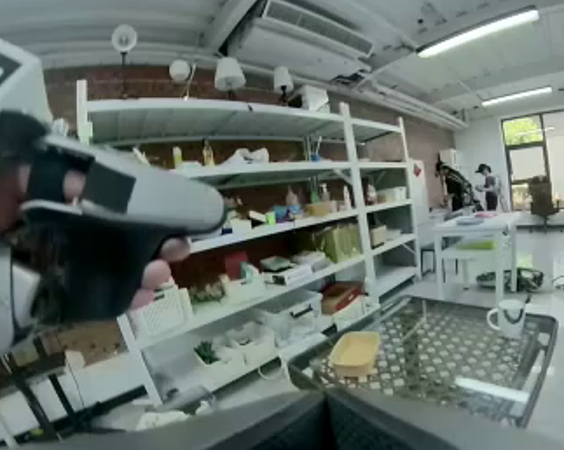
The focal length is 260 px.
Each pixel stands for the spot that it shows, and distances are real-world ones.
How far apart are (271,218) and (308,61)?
1.703 m

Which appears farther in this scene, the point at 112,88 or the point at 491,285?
the point at 491,285

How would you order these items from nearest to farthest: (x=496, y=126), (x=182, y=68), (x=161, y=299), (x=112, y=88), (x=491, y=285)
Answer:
(x=161, y=299), (x=182, y=68), (x=112, y=88), (x=491, y=285), (x=496, y=126)

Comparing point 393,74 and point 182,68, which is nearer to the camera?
point 182,68

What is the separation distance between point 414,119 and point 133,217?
5168 millimetres

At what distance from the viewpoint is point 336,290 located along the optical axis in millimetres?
2374

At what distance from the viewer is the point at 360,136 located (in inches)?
114.54

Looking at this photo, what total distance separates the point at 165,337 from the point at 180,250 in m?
1.396

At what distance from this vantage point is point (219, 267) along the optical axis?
7.048ft

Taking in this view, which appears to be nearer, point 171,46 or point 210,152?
point 210,152

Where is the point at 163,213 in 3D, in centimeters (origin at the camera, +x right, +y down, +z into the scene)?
(-6.0, -0.7, 13.1)

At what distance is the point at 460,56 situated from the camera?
2.721 metres

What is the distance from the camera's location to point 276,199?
2.505 meters

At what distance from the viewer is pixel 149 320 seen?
4.124 ft

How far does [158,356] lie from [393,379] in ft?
6.012

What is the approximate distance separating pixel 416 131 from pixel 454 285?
3.044m

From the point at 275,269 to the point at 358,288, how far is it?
960mm

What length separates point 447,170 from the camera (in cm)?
341.5

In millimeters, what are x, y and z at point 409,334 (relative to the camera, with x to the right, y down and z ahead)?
(395, 339, 712)

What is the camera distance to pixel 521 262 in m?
2.455

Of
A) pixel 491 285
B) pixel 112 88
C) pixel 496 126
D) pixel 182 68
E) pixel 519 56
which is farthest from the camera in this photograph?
pixel 496 126

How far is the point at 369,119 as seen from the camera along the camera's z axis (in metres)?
3.453

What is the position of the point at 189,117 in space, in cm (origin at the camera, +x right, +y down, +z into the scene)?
(-61.3, -70.7, 168.7)
